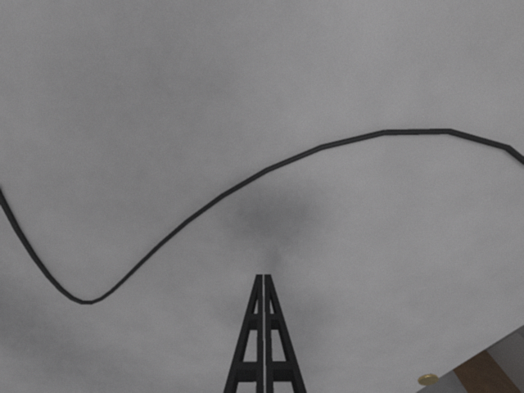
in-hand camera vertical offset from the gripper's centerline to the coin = 21.3 centimeters down
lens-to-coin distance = 24.5 centimeters
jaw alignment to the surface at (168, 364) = 9.8 centimeters to the left; 18.3 centimeters down
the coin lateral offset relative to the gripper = 18.3 centimeters to the right
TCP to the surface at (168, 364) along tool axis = 4.9 centimeters
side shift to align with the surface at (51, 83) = 10.5 centimeters to the left
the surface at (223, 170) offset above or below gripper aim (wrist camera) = 3.1 centimeters up
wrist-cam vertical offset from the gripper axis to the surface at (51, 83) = 7.7 centimeters up
